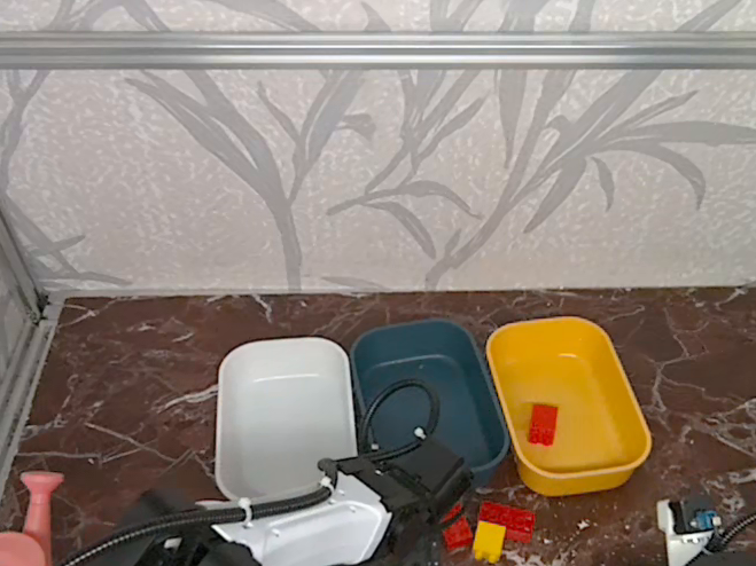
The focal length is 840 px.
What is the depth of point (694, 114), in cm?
105.3
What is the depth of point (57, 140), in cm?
106.8
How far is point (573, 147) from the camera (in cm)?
108.9
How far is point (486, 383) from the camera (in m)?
1.049
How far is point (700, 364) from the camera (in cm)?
116.0
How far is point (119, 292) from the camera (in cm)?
124.0
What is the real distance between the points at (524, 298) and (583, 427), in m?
0.241
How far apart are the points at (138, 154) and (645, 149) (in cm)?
65.3
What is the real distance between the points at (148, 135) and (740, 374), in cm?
84.2
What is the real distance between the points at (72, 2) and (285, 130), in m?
0.274
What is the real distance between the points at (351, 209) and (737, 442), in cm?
59.2
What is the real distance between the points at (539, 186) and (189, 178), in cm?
46.6
